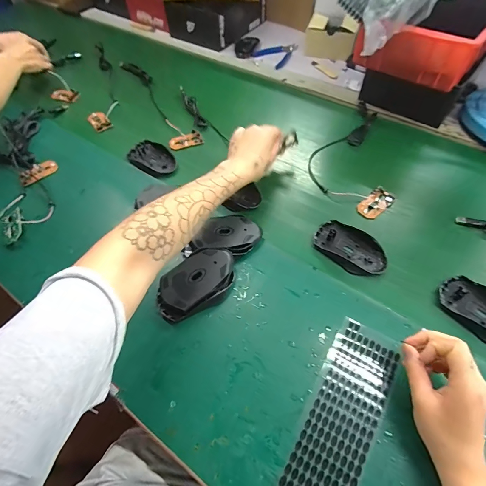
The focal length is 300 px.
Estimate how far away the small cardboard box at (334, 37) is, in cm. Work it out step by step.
Endpoints: (305, 33), (357, 33)
True size: about 13.9 cm
Size in the image = 357 - 305 = 52 px
Distance from the camera = focal length * true size / size in the image = 300 * 13.9 / 52 = 80.2 cm
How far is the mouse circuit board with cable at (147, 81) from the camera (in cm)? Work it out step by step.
Endpoints: (119, 64), (190, 147)
True size: about 26.8 cm
Size in the image = sqrt((190 - 119)^2 + (147 - 64)^2) = 109 px
Distance from the camera = focal length * true size / size in the image = 300 * 26.8 / 109 = 73.8 cm
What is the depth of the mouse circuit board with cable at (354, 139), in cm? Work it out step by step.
Endpoints: (377, 112), (312, 181)
True size: about 18.6 cm
Size in the image = sqrt((377 - 312)^2 + (181 - 112)^2) = 95 px
Distance from the camera = focal length * true size / size in the image = 300 * 18.6 / 95 = 58.7 cm
